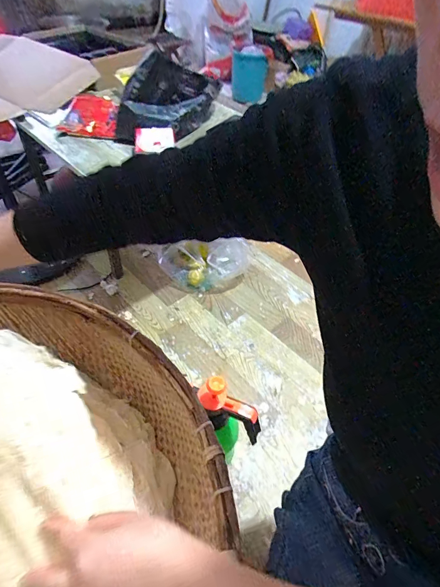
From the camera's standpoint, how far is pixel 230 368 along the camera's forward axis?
1.003 metres

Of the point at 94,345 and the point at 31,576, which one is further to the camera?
the point at 94,345

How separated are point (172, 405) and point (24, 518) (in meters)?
0.235

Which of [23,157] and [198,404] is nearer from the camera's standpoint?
[198,404]

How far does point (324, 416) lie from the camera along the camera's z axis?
91.1cm

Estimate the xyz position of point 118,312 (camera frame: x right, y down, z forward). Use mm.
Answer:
(-319, 58, 1106)

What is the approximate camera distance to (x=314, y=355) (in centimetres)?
103.7

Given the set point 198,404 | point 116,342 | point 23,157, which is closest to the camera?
point 198,404

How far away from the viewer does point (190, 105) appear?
89.1cm

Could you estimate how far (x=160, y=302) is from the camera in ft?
3.774

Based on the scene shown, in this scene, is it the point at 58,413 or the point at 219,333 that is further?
the point at 219,333

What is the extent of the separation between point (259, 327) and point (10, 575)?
0.857 meters

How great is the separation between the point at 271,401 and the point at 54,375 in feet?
2.085

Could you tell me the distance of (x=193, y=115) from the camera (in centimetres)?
91.2

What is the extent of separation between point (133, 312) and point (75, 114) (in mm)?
563

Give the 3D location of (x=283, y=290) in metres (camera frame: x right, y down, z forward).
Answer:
(0.221, -0.010, 1.228)

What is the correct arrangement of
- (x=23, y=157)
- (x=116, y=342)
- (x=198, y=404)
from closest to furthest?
1. (x=198, y=404)
2. (x=116, y=342)
3. (x=23, y=157)

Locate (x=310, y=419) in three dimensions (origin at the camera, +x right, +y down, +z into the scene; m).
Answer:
(0.232, 0.322, 0.907)

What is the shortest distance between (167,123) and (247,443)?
795 millimetres

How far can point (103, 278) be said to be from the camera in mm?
1151

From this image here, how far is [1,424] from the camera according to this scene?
1.273ft

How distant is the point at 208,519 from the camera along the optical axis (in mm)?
450

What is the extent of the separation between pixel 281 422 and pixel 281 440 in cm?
4.7
